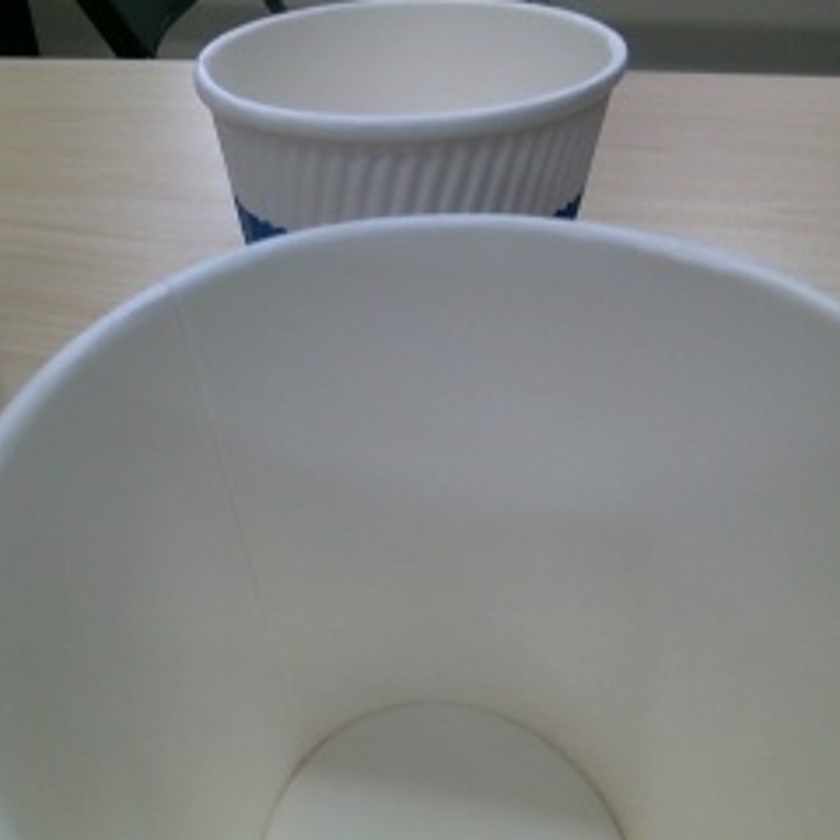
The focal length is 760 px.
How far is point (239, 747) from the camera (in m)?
0.097
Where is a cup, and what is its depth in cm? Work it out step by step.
Position in the image: (351, 148)
Opposite edges: (218, 128), (605, 98)
Size in the image = sqrt((605 - 218)^2 + (128 - 98)^2) = 388 px
Real size: about 6.4 cm
Distance from the camera = focal length * real size / size in the image = 760 * 6.4 / 388 = 12.5 cm
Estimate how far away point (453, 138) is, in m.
0.116
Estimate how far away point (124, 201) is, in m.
0.318
